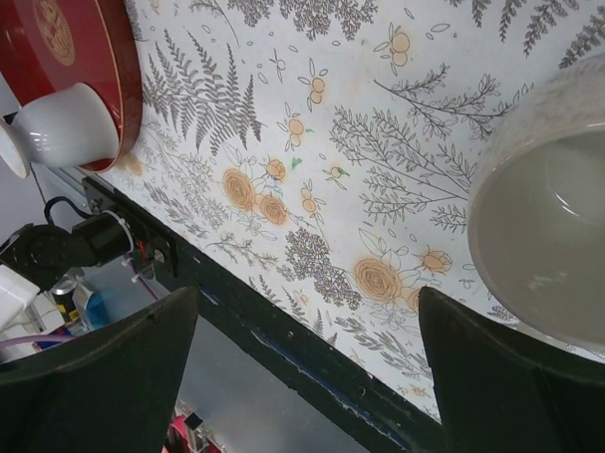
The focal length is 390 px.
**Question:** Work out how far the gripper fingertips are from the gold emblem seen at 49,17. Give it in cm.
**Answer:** Approximately 44.9 cm.

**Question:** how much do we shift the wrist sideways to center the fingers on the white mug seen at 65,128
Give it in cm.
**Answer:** Left: 25.0 cm.

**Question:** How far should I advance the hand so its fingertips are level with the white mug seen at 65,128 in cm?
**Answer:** Approximately 26.2 cm.

